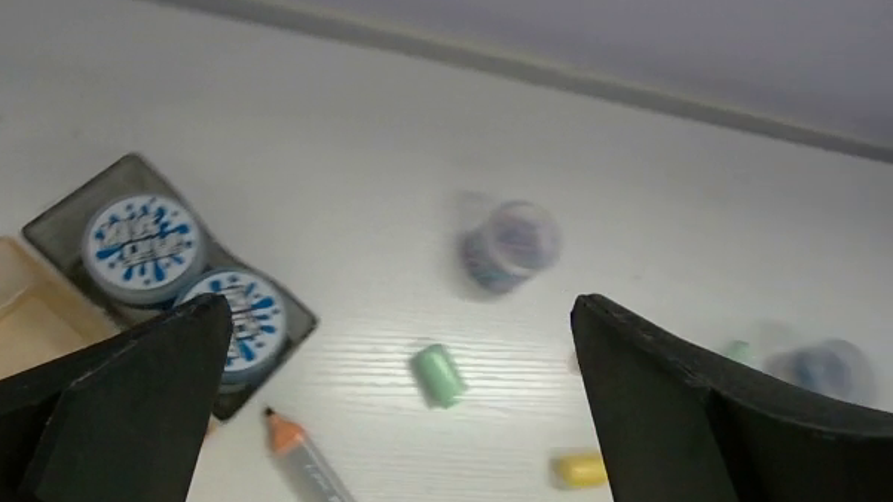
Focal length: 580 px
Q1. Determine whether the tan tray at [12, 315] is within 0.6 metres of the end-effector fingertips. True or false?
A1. True

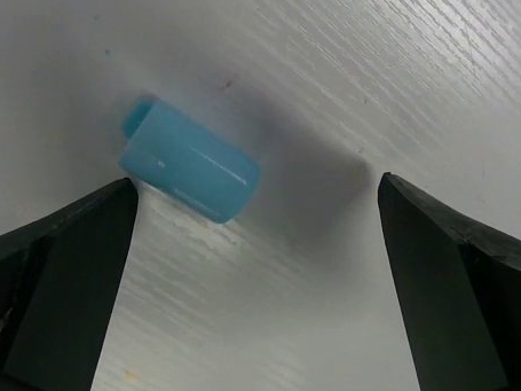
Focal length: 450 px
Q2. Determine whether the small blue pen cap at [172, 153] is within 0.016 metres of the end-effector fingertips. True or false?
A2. False

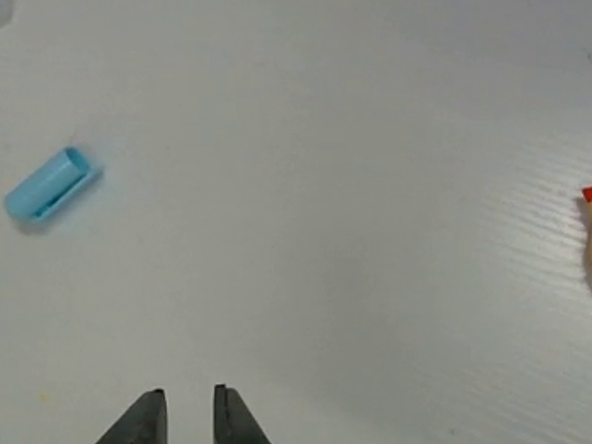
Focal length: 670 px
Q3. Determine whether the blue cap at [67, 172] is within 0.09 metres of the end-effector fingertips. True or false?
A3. False

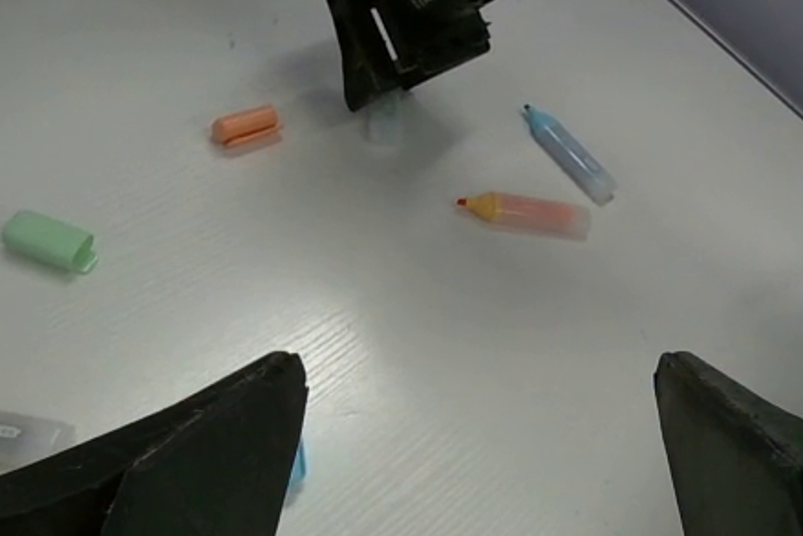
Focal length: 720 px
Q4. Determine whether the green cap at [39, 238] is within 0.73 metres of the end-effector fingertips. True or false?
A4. True

